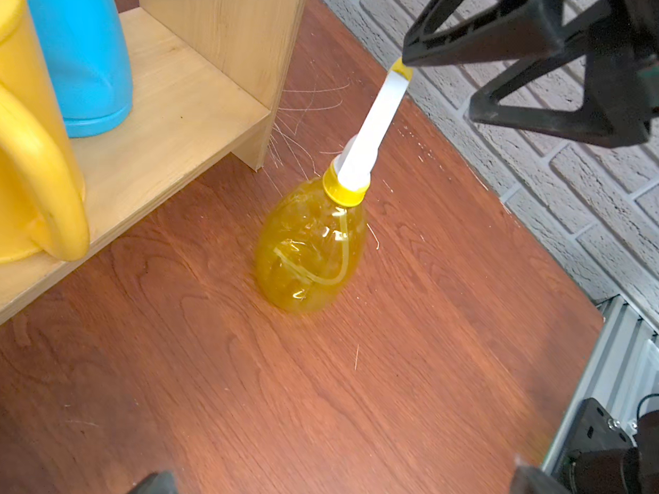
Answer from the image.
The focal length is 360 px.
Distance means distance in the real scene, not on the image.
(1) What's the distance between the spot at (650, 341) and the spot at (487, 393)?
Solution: 354 mm
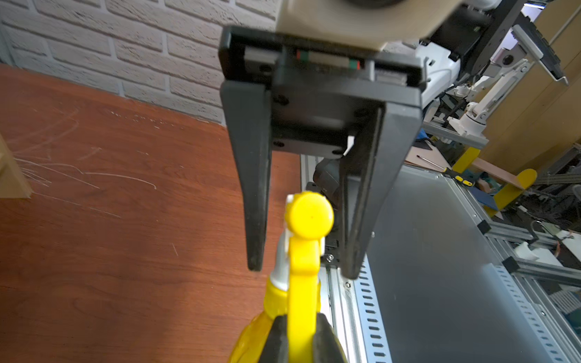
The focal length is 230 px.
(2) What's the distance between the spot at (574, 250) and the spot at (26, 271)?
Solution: 1153 mm
